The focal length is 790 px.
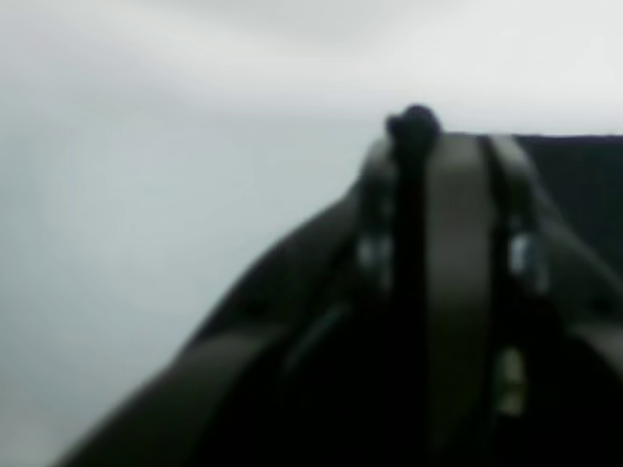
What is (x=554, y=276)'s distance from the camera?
9.0cm

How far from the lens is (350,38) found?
0.175m

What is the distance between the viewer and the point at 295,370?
0.082 metres

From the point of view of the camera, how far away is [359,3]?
0.176 metres

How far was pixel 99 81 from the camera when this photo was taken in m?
0.181

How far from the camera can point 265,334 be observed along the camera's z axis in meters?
0.085

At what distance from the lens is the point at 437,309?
10.0 cm

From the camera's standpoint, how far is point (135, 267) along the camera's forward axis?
0.175m

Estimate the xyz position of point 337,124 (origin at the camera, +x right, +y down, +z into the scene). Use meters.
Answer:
(0.006, -0.024, 0.173)

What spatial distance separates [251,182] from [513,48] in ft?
0.212

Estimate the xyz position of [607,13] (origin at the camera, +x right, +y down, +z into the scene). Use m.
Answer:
(0.066, -0.049, 0.167)

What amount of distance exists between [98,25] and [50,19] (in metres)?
0.011

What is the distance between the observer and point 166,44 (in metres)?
0.181

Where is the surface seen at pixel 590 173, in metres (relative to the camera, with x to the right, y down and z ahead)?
(0.059, -0.013, 0.161)

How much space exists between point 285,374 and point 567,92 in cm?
11.2

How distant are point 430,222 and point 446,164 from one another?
0.41 inches

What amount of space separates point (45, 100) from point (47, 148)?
1.1 centimetres
